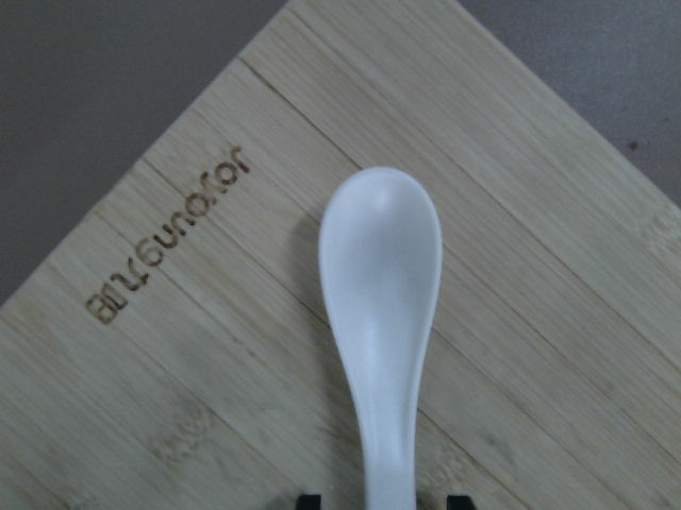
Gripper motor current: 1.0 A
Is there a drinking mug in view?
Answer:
No, there is no mug.
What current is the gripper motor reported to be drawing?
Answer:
1.0 A
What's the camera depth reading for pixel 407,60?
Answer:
Roughly 16.1 centimeters.
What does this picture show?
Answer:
A smooth white spoon lies on a light wooden board with dark lettering burned into it, on a dark grey surface, with two dark gripper tips at the bottom edge.
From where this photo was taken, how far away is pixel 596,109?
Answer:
17.9 centimeters or so.
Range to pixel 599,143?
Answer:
Pixel 599,143 sits about 16.4 centimeters away.
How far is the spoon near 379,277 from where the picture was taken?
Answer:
Maybe 14.8 centimeters.
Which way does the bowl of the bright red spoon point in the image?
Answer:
The spoon is white, not red, and its bowl points toward the top.
